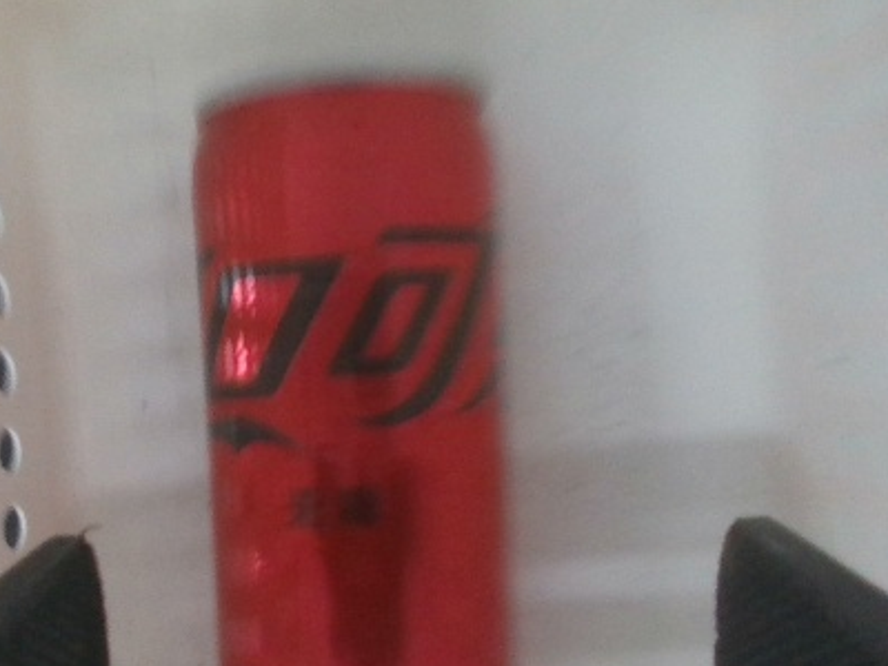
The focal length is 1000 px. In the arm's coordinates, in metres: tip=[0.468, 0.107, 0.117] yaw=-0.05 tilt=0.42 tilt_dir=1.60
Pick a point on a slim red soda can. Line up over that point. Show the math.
Slim red soda can: pixel (342, 394)
Spot straight below the gripper: (419, 528)
Offset right in the image ≈ -0.012 m
Offset up in the image ≈ 0.024 m
Image right, in the arm's axes = (cos(yaw), sin(yaw)) = (cos(-0.05), sin(-0.05)) = (0.999, -0.050)
Image up, in the arm's axes = (-sin(yaw), cos(yaw)) = (0.050, 0.999)
Move = offset right × image right + offset up × image up = -0.012 × (0.999, -0.050) + 0.024 × (0.050, 0.999) = (-0.011, 0.025) m
Goal = tip + move = (0.468, 0.107) + (-0.011, 0.025) = (0.457, 0.132) m
Length of the move = √((-0.011)² + 0.025²) = 0.027 m
Already lined up (within 0.02 m)? 0.027 ≥ 0.02, so no
